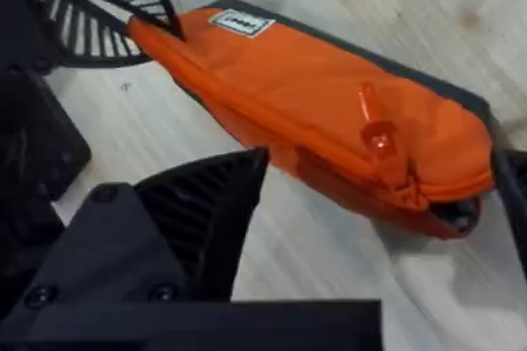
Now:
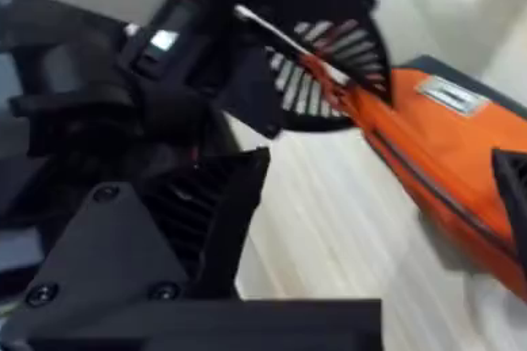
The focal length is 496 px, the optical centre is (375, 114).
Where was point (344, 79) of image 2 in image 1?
[125, 15]
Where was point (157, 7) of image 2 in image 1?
out of view
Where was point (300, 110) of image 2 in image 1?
[81, 49]
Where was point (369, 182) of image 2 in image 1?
[198, 131]
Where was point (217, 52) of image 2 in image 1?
out of view
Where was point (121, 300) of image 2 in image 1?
on the gripper
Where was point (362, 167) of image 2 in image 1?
[190, 118]
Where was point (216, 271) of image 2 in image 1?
on the gripper
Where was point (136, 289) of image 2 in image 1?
on the gripper
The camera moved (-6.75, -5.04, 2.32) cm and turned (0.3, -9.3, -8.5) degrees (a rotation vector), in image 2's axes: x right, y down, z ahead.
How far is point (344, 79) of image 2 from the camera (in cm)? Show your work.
In image 1: (125, 15)
Lens distortion: small
Corrected for the turn = (125, 15) rotated by (-0.3, 9.3, 8.5) degrees = (235, -4)
Shift in x = 235 - 344 = -109 px
Pixels from centre = 235 - 375 = -140 px
Depth = (focal length · move right - pixels from centre · move ahead) / shift = (496 · (-6.75) - (-140) · 2.32) / (-109) = (-3348 - (-324.8)) / (-109) = -3023.2 / (-109) = 27.7 cm
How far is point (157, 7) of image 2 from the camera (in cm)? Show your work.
In image 1: out of view, so can't triangulate
Depth ≈ 20.1 cm
